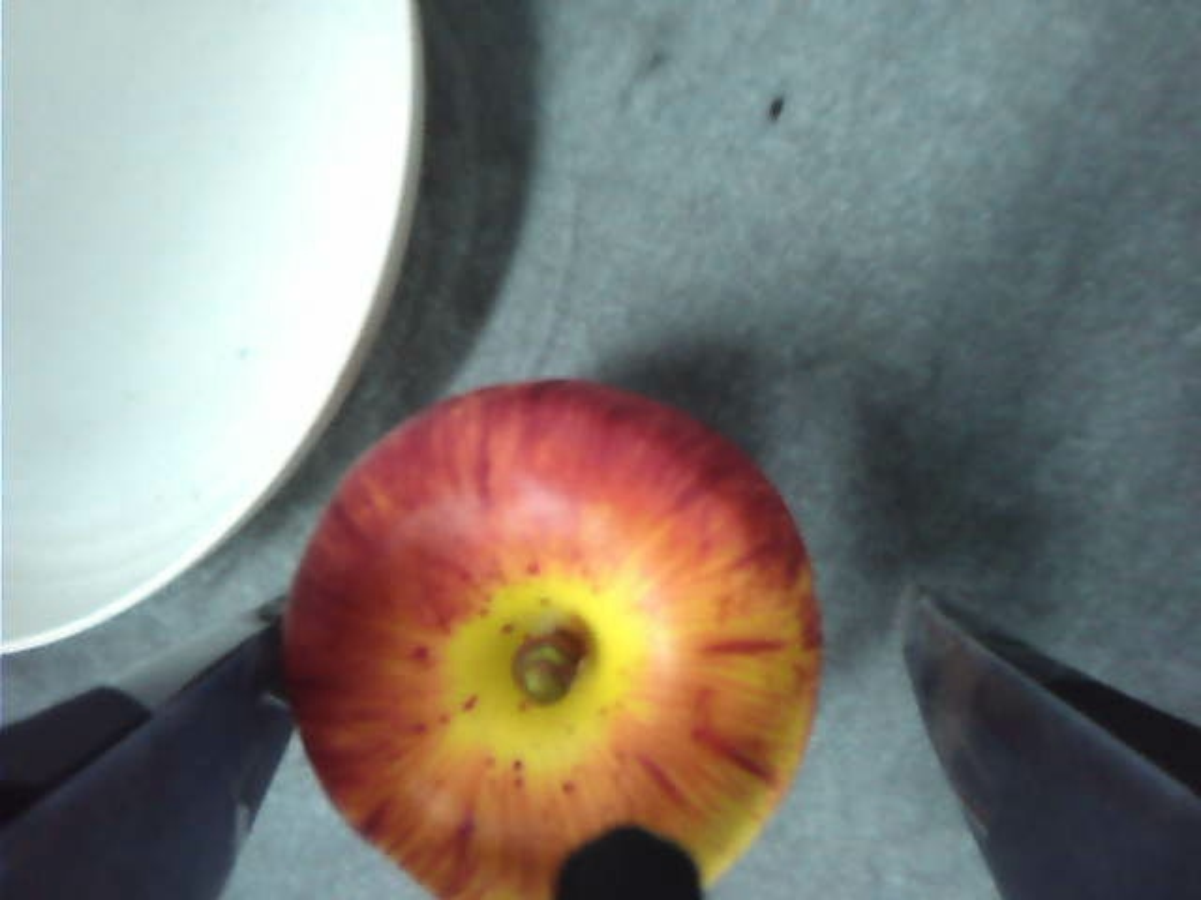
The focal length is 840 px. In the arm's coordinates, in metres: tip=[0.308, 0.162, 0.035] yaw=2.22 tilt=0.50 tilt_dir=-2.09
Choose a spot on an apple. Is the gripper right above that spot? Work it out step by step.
Apple: pixel (554, 640)
Spot straight below the gripper: (614, 610)
Offset right in the image ≈ 0.000 m
Offset up in the image ≈ 0.000 m
Image right, in the arm's axes = (cos(yaw), sin(yaw)) = (cos(2.22), sin(2.22)) = (-0.605, 0.797)
Image up, in the arm's axes = (-sin(yaw), cos(yaw)) = (-0.797, -0.605)
Move = offset right × image right + offset up × image up = 0.000 × (-0.605, 0.797) + 0.000 × (-0.797, -0.605) = (0.000, 0.000) m
New position = tip + move = (0.308, 0.162) + (0.000, 0.000) = (0.308, 0.162) m
Distance to move = √(0.000² + 0.000²) = 0.000 m
Lined up (within 0.02 m)? 0.000 < 0.02, so yes
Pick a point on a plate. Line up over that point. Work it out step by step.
Plate: pixel (171, 282)
Spot straight below the gripper: (614, 610)
Offset right in the image ≈ -0.101 m
Offset up in the image ≈ 0.064 m
Image right, in the arm's axes = (cos(yaw), sin(yaw)) = (cos(2.22), sin(2.22)) = (-0.605, 0.797)
Image up, in the arm's axes = (-sin(yaw), cos(yaw)) = (-0.797, -0.605)
Move = offset right × image right + offset up × image up = -0.101 × (-0.605, 0.797) + 0.064 × (-0.797, -0.605) = (0.010, -0.119) m
New position = tip + move = (0.308, 0.162) + (0.010, -0.119) = (0.318, 0.043) m
Distance to move = √(0.010² + (-0.119)²) = 0.119 m
Lined up already (within 0.02 m)? 0.119 ≥ 0.02, so no
